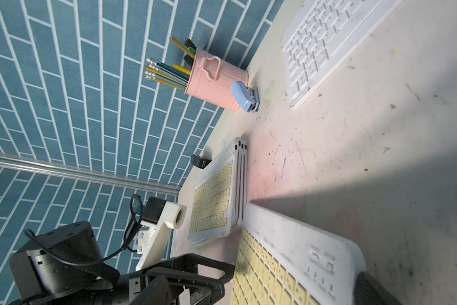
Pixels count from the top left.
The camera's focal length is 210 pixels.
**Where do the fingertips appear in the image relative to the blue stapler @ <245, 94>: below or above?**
below

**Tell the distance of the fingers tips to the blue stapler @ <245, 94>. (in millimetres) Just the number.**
329

